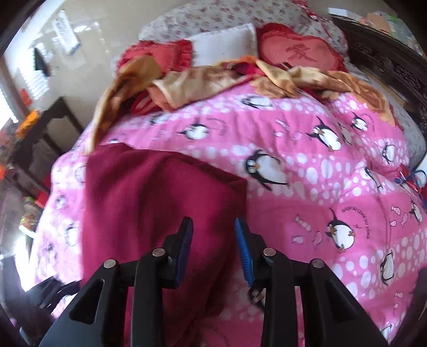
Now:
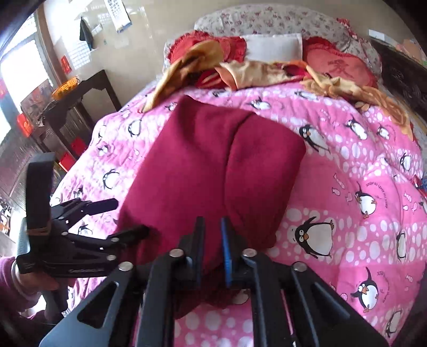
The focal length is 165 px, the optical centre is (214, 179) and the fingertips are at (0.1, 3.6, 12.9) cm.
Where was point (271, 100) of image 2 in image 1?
[209, 120]
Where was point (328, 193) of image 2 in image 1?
[286, 245]
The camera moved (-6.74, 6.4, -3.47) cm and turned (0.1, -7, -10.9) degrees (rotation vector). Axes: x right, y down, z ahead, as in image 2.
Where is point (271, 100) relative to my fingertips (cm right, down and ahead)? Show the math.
In image 1: (209, 120)
Lens distortion: too large to triangulate
Estimated depth ≈ 27.0 cm
Right of the camera ≈ 10.7 cm
Down from the camera ≈ -14.8 cm
Offset = (right, down, depth) − fingertips = (10.7, -14.8, 27.0) − (0.1, 3.6, 12.9) = (10.6, -18.4, 14.1) cm
Would closing now pinch that exact spot? no
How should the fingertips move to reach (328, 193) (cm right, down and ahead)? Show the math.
In image 1: (286, 245)
Lens distortion: too large to triangulate
Estimated depth ≈ 17.2 cm
Right of the camera ≈ 14.5 cm
Down from the camera ≈ 1.8 cm
Offset = (right, down, depth) − fingertips = (14.5, 1.8, 17.2) − (0.1, 3.6, 12.9) = (14.4, -1.8, 4.3) cm
Would closing now pinch that exact spot? no
